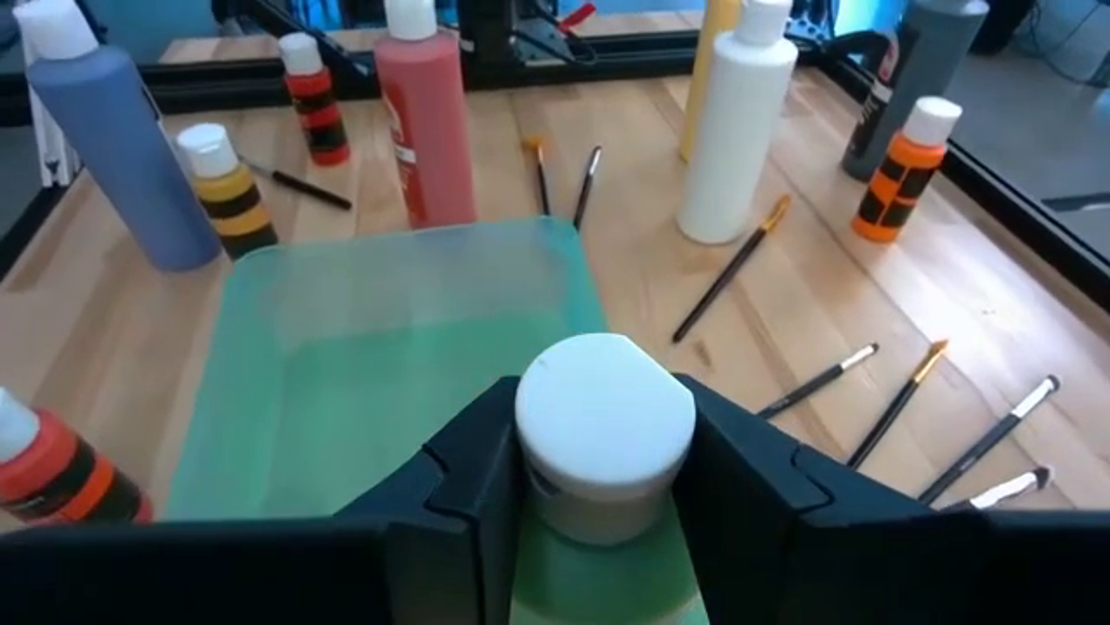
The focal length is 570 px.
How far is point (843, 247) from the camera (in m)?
0.412
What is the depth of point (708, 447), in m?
0.083
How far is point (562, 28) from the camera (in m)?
0.583
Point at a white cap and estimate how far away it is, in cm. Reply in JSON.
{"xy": [933, 115], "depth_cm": 35.2}
